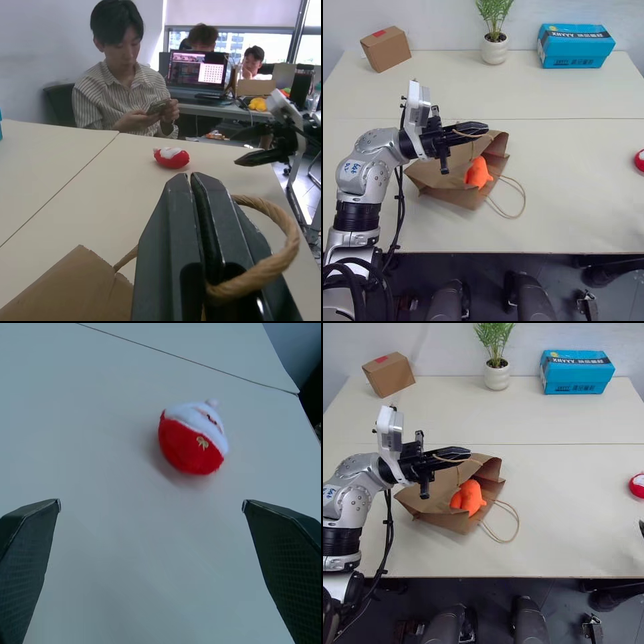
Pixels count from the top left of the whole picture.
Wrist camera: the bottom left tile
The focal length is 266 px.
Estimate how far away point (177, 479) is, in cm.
22.0
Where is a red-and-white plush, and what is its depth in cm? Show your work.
Location: (193, 441)
Edge pixels: (160, 448), (224, 431)
Apparent size = √((224 - 160)² + (448 - 431)²) = 66 px
Real size ≈ 5.3 cm
Distance = focal length · real size / apparent size = 266 · 5.3 / 66 = 21.4 cm
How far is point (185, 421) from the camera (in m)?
0.207
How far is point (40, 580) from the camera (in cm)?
8.4
